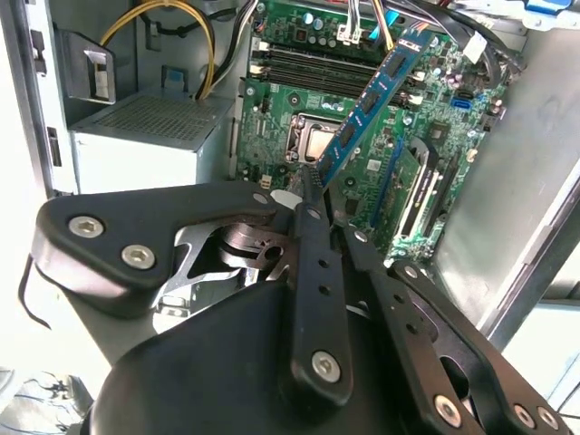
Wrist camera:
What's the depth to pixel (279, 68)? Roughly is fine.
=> ~33 cm
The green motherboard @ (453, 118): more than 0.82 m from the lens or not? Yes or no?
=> No
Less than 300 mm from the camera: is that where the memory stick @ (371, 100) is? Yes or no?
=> Yes
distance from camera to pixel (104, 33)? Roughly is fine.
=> ~27 cm
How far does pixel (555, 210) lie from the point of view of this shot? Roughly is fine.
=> ~23 cm
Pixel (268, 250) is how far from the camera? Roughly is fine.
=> ~12 cm
